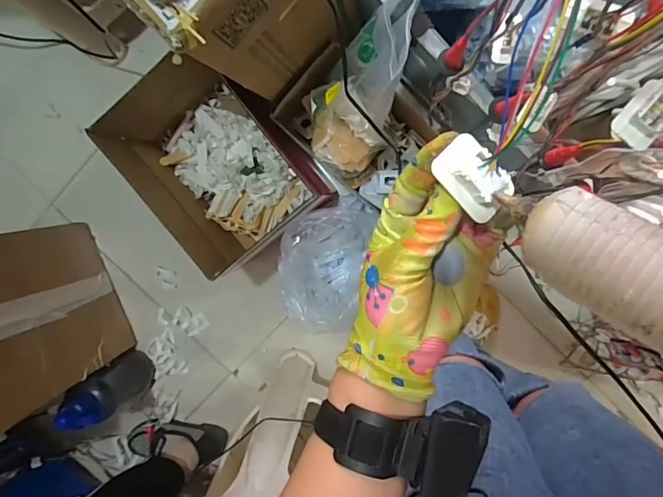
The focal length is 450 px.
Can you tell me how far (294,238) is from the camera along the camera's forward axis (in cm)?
82.1

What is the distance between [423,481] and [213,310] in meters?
0.904

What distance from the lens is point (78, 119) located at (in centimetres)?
112.2

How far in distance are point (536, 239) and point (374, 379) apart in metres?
0.128

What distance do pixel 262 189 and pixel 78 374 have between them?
1.758ft

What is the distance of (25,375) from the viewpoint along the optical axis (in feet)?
2.647

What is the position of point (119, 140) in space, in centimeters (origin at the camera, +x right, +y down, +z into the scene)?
(-43.3, -22.1, 93.3)

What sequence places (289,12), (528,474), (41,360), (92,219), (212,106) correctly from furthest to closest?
(92,219) > (212,106) > (41,360) > (289,12) > (528,474)

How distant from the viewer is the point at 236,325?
108.6cm

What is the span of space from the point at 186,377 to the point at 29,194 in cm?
61.4

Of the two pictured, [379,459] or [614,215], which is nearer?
[614,215]

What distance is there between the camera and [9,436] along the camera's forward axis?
43.12 inches

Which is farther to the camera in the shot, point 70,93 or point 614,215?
point 70,93

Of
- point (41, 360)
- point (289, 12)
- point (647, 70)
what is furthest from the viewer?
point (41, 360)

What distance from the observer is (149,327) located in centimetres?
112.6

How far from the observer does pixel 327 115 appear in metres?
0.754

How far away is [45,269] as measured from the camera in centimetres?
91.0

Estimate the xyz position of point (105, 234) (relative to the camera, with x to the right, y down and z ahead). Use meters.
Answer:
(-0.548, -0.035, 1.109)

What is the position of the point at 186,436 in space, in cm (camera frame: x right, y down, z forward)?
(-34.8, 45.3, 109.1)

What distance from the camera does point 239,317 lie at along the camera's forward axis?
1.078 m

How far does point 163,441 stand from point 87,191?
0.634m

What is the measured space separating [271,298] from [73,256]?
0.441m
